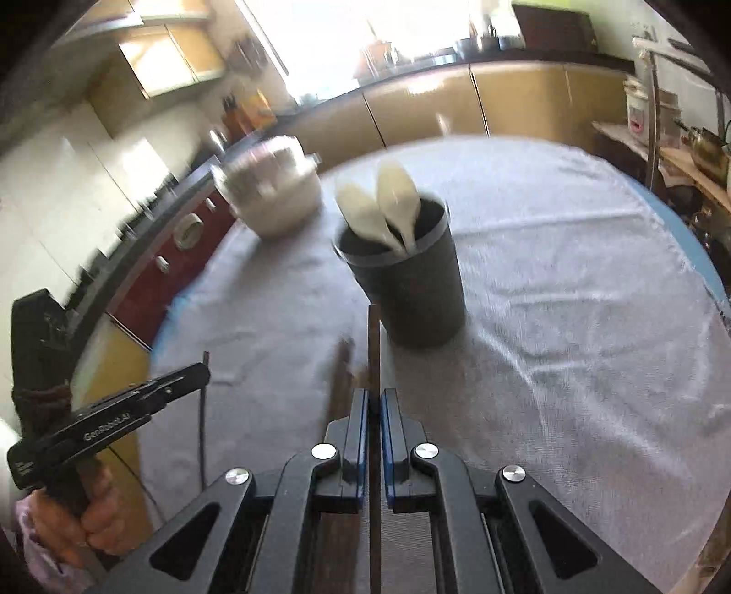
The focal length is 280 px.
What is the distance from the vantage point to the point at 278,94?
4.285 ft

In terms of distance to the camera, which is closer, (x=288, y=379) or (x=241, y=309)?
(x=288, y=379)

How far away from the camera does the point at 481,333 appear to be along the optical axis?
8.53 inches

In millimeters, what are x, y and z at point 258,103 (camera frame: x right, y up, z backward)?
(-624, 1150, -1282)

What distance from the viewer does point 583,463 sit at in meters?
0.12

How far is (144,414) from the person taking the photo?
13.3 cm

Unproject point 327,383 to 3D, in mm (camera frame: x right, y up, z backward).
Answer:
(-34, -77, -243)

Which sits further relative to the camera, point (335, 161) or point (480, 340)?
point (335, 161)

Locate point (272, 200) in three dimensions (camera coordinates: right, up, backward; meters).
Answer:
(-0.149, 0.157, -0.420)

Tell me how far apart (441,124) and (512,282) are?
98.8cm

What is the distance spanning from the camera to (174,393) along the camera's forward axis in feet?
0.52

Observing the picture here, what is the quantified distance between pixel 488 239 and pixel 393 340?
0.16m

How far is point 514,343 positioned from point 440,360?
0.203 ft

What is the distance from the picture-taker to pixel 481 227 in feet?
1.00

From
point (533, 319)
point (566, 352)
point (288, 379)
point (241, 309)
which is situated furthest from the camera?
point (241, 309)

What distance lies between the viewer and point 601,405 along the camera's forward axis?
134 mm

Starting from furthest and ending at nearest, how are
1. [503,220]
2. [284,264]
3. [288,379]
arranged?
[284,264] > [503,220] > [288,379]

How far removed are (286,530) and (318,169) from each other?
49.39 inches

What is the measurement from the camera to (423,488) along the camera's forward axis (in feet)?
0.20

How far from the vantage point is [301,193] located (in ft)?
1.48

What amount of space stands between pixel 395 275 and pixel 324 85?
1.70 meters

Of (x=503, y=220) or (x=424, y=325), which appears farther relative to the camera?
(x=503, y=220)
